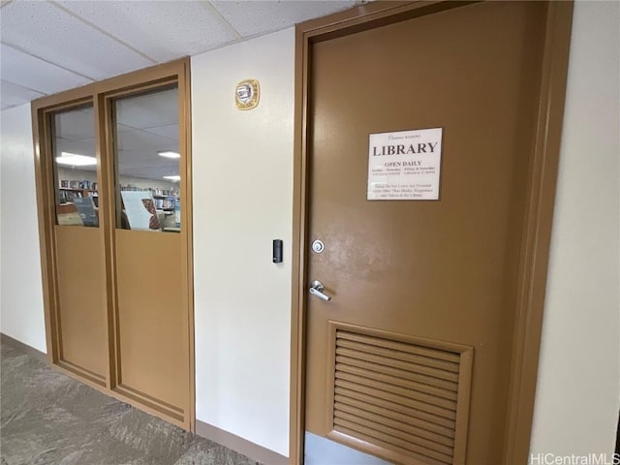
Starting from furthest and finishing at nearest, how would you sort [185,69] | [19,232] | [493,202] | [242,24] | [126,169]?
[19,232] > [126,169] > [185,69] > [242,24] > [493,202]

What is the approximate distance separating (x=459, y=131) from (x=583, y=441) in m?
1.19

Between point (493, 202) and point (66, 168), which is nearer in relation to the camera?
point (493, 202)

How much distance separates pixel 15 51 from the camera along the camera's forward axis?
4.88 feet

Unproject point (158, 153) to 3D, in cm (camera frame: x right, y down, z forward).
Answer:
(-102, -53, 180)

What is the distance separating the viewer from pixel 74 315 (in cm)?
222

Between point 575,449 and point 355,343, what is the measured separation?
0.83 metres

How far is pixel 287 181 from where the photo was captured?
1.32 metres

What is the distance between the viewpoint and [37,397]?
6.50ft

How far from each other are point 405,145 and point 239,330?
1.28 meters

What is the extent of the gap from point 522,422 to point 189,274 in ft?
5.60

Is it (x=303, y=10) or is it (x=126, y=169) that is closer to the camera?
(x=303, y=10)

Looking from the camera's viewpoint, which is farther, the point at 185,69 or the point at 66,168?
the point at 66,168

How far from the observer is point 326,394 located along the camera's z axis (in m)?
1.34

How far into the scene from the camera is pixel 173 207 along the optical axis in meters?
1.74

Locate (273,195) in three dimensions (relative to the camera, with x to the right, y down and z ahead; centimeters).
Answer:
(-19, -19, 136)

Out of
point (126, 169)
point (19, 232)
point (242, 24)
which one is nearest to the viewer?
point (242, 24)

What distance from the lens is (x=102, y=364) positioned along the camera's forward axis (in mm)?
2102

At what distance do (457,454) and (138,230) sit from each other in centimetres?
220

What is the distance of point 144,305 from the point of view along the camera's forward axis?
1860 millimetres

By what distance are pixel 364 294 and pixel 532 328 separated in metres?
0.62

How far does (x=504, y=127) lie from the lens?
1.01 m

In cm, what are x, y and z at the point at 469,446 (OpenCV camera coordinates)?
(68, 91, 113)
